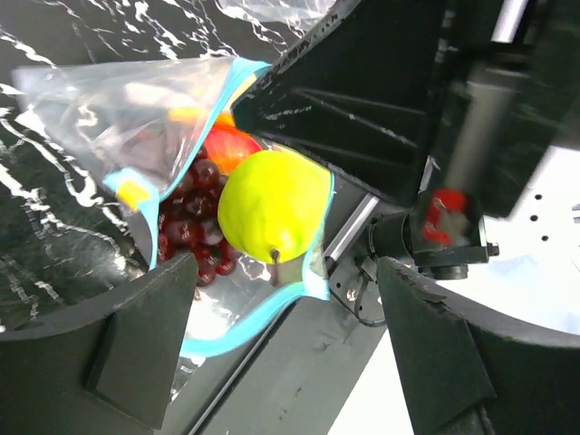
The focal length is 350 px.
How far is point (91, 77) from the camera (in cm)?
32.3
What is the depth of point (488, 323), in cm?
7.9
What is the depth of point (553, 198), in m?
0.287
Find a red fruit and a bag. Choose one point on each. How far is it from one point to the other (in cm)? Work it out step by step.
Red fruit: at (204, 171), depth ≈ 25.6 cm
Bag: at (95, 106), depth ≈ 32.1 cm
Difference across the image ≈ 13.5 cm
Depth difference = 32.1 - 25.6 = 6.5 cm
Distance = √(difference across the image² + depth difference²) = √(13.5² + 6.5²) = 15.0 cm
